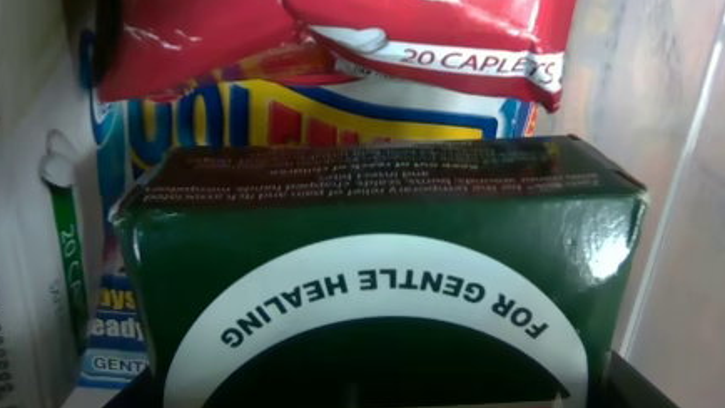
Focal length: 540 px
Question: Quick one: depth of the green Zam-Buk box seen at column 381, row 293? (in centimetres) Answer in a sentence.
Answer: The green Zam-Buk box seen at column 381, row 293 appears at a camera distance of 6.6cm.

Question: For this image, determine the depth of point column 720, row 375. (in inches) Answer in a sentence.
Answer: Seen from the camera, point column 720, row 375 lies at a depth of 7.0in.

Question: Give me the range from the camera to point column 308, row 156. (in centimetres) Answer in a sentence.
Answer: Point column 308, row 156 lies at roughly 7.6cm from the camera.

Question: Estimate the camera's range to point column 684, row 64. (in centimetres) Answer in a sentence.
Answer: In this image, the depth of point column 684, row 64 is roughly 13.6cm.

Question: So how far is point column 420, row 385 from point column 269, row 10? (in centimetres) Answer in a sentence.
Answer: From point column 420, row 385 to point column 269, row 10 it is 5.1cm.

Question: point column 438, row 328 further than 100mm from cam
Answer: no

